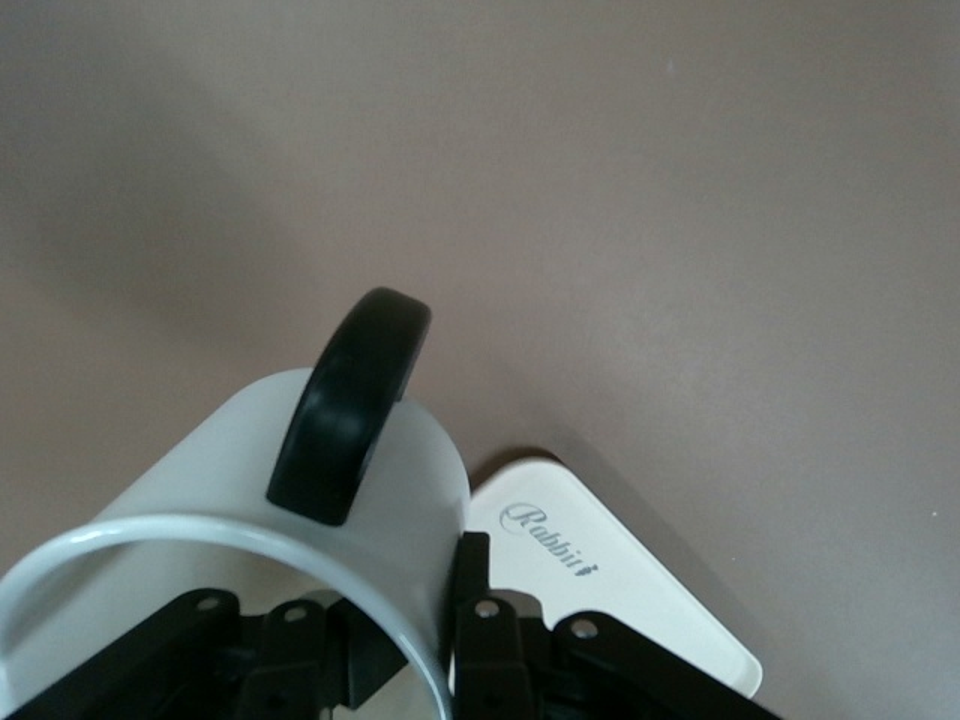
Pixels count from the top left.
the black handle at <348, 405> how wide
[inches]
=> Approx. 0.6 in
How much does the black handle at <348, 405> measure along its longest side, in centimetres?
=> Approx. 4.9 cm
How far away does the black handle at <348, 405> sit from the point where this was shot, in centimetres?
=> Approx. 10.5 cm
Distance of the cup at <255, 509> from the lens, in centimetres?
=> Approx. 10.4 cm
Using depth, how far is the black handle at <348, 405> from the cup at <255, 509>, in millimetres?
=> Approx. 25 mm
